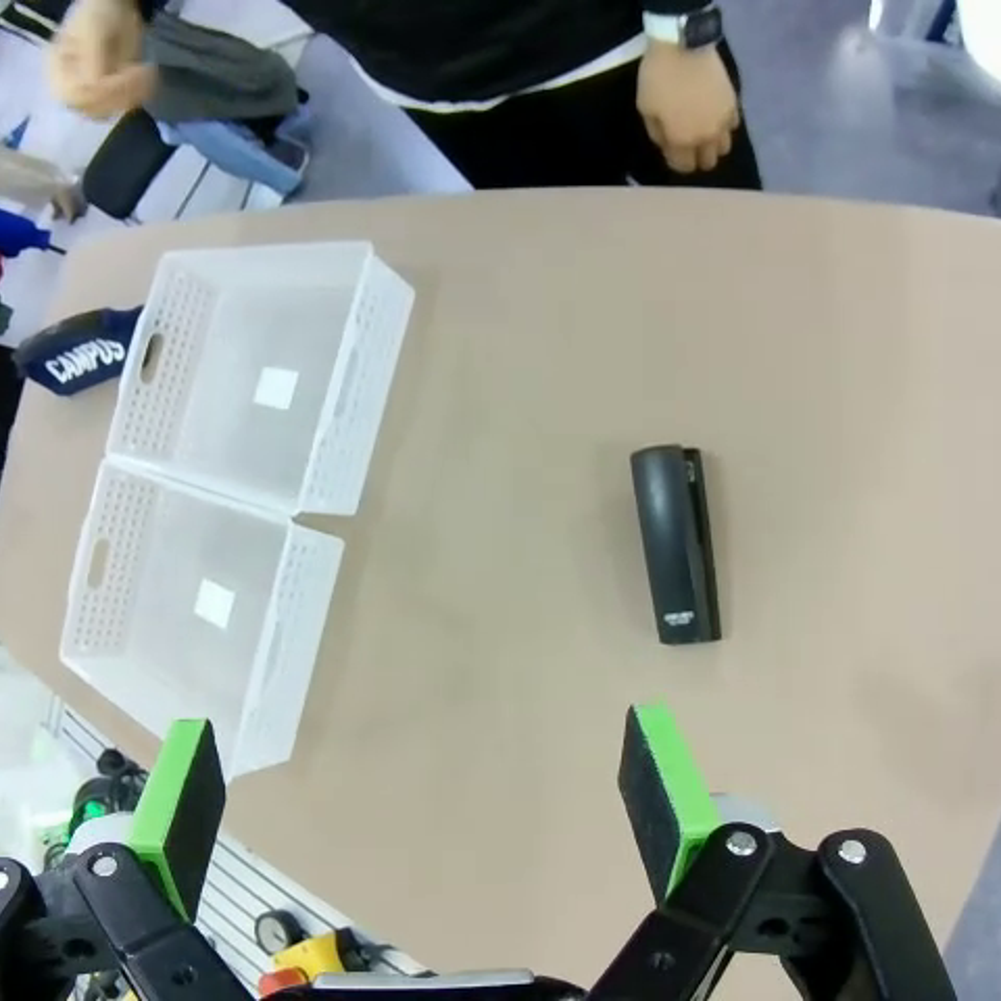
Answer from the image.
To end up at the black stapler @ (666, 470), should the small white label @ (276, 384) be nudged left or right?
Right.
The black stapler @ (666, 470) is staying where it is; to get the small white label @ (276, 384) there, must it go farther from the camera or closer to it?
Closer.
